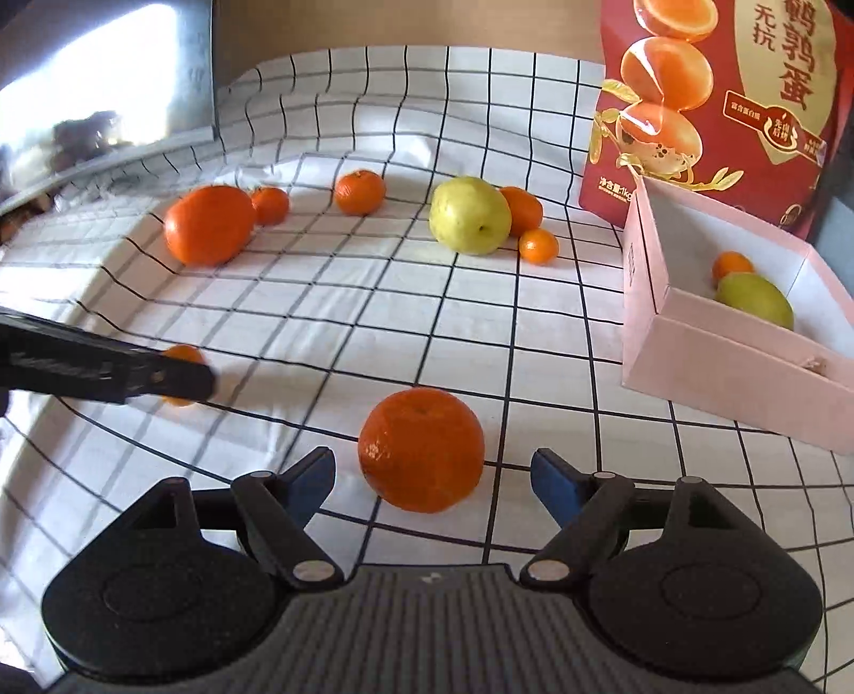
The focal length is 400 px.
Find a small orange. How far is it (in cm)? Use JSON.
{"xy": [422, 449], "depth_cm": 11.8}
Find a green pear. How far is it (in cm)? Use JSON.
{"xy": [469, 215], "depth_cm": 26.3}
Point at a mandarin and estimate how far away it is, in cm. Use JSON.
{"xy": [526, 210], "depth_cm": 29.9}
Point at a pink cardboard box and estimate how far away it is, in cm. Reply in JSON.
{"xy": [692, 350], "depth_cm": 16.8}
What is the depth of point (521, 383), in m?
0.207
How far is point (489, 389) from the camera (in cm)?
20.4
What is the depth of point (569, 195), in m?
0.378
